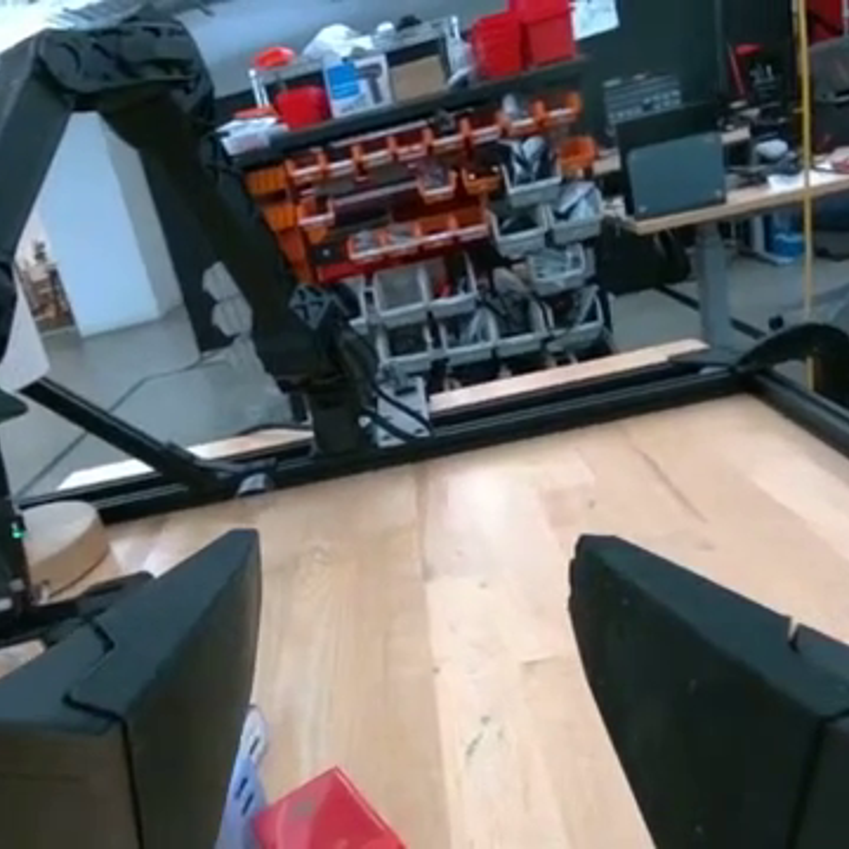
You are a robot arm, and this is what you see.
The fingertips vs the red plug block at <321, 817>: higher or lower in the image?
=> Higher.
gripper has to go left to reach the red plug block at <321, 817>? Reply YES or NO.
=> YES
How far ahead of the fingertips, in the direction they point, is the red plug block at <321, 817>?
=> Approx. 13.9 centimeters.
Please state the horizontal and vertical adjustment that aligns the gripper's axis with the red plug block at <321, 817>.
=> Left by 1.7 centimeters and down by 20.2 centimeters.
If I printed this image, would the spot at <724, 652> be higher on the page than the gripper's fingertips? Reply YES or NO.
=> NO.
